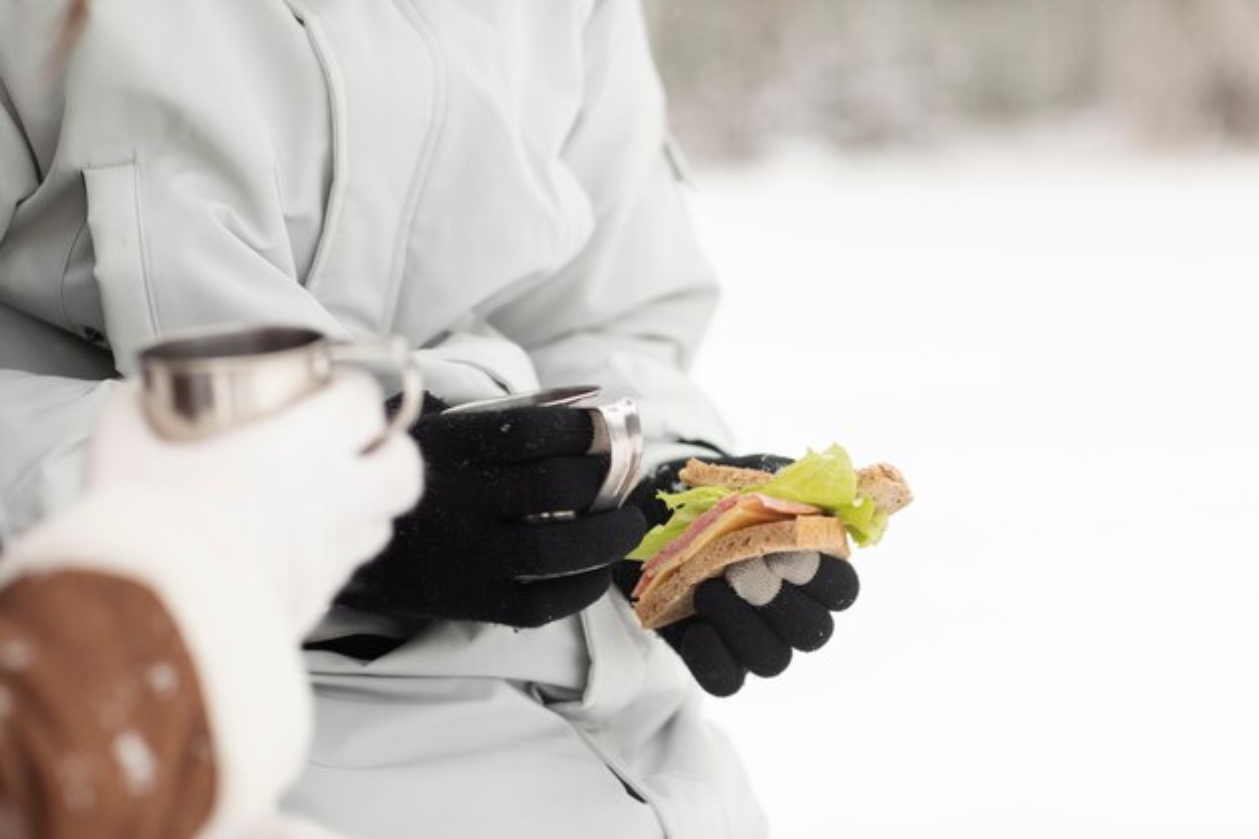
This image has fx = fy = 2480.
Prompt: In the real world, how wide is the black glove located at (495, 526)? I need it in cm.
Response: 10.9 centimeters

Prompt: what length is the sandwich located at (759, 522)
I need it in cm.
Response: 12.9 centimeters

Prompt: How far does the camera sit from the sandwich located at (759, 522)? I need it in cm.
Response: 111.6 centimeters

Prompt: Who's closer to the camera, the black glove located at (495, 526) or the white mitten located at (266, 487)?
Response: the white mitten

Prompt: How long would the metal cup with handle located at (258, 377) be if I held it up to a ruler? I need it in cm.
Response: 8.9 centimeters

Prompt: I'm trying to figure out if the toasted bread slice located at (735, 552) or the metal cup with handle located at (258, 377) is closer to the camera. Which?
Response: the metal cup with handle

